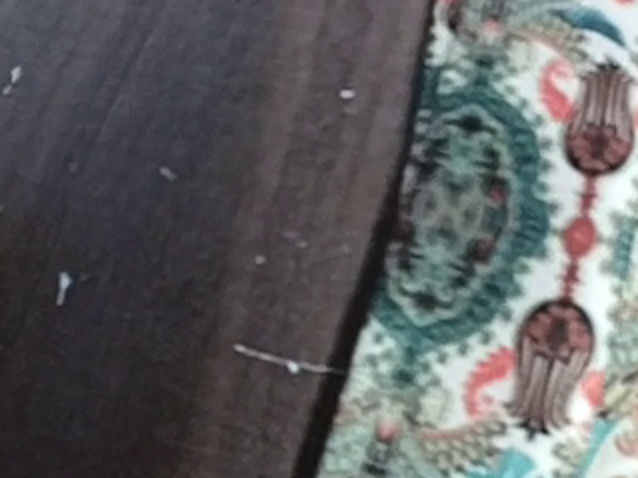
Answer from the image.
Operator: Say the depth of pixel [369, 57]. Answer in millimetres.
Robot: 114 mm from the camera.
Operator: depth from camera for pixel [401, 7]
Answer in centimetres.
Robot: 11.6 cm or so.
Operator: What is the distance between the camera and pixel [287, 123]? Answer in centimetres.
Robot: Looks like 11.4 cm.
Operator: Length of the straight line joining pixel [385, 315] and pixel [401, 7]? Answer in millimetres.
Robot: Approximately 57 mm.
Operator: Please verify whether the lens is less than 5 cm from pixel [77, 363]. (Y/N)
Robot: N
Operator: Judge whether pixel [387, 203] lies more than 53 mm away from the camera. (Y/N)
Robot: Y
